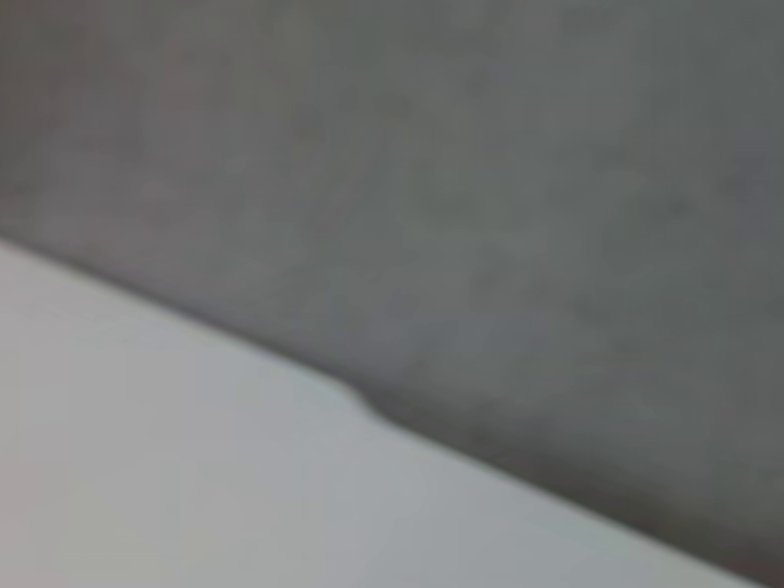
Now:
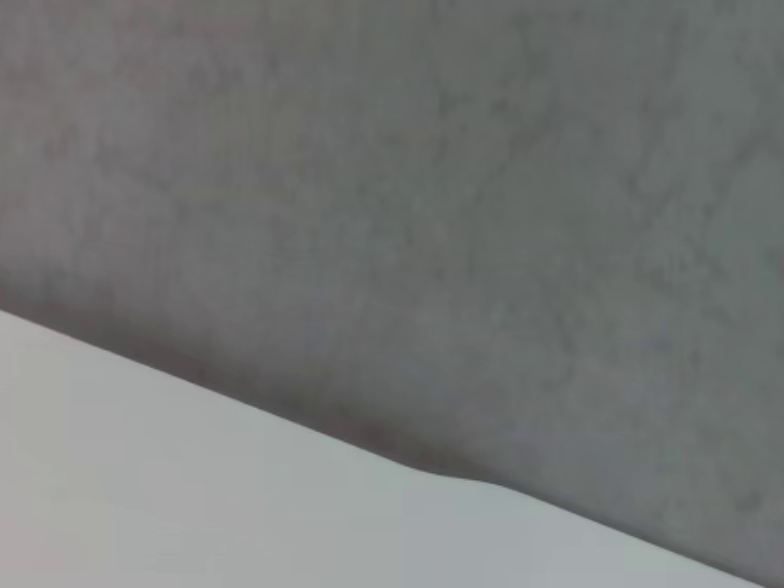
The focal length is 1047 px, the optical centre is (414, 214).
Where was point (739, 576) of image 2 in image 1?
out of view
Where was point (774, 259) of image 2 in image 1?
out of view
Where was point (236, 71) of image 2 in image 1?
[687, 202]
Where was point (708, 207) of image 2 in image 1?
out of view
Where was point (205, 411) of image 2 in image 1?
[687, 582]
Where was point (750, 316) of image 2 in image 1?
out of view
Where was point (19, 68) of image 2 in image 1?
[448, 200]
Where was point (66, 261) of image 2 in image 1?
[504, 392]
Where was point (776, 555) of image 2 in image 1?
out of view
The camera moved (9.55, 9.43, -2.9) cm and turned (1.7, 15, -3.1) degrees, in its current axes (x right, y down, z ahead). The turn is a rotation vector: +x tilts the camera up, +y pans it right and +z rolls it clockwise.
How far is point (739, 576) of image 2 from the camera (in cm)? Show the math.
In image 1: out of view, so can't triangulate
Depth ≈ 53.3 cm
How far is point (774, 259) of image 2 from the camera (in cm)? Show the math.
In image 1: out of view, so can't triangulate
Depth ≈ 50.4 cm
